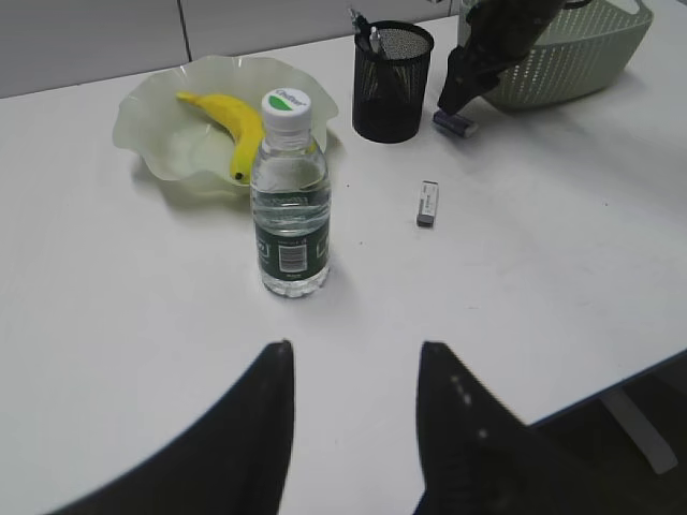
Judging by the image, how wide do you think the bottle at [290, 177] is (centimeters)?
5.4

